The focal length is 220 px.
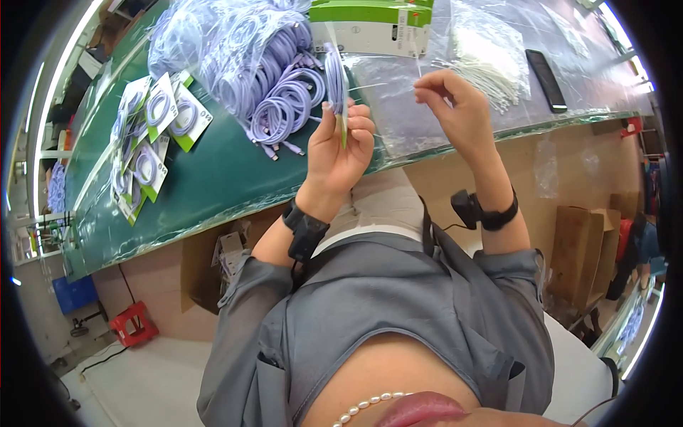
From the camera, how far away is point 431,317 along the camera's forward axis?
0.191 m

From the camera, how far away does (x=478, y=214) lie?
27.2 centimetres

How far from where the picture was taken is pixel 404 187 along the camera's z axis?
500 mm

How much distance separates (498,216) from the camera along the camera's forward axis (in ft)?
0.797

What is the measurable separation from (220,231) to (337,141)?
2.972 ft

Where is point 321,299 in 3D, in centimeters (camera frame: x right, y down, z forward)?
(-2.0, 9.9, 22.3)

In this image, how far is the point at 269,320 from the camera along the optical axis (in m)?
0.222

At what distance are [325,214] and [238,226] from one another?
851 millimetres

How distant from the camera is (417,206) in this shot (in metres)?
0.495

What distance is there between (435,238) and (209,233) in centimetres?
92.9

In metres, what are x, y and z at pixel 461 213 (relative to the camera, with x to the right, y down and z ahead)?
(0.189, 0.007, 0.301)

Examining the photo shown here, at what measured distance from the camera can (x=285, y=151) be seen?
0.368 meters

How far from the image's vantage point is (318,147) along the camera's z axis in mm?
273

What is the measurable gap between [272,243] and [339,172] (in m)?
0.151

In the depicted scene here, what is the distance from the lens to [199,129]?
0.379 meters

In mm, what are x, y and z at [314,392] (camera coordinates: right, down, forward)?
(-22, 156, 136)
